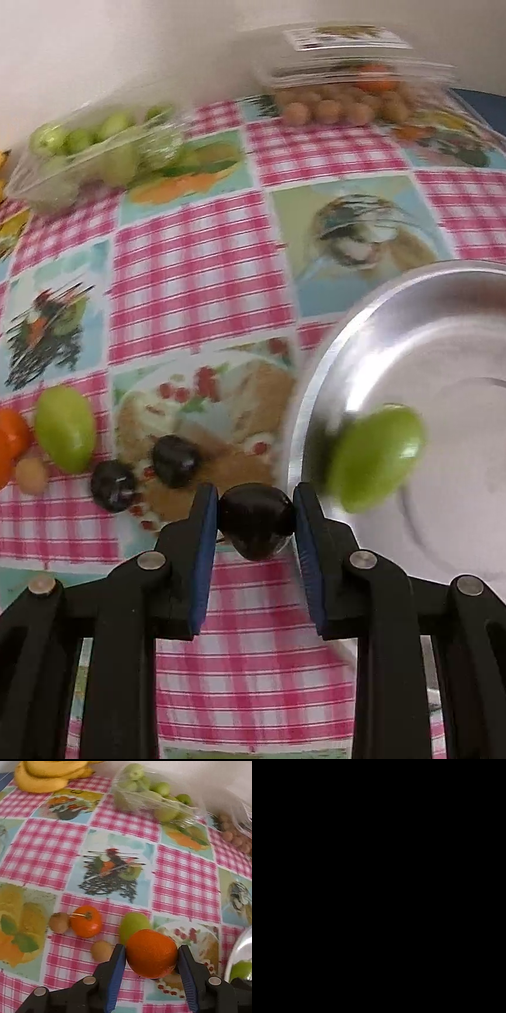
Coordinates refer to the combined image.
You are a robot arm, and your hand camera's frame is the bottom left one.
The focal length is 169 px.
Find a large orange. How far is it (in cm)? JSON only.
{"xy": [151, 953], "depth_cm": 10.8}
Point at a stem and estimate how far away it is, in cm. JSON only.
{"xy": [88, 915], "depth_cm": 17.3}
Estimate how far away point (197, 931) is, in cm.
24.4
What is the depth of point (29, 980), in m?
0.148
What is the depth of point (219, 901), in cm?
28.1
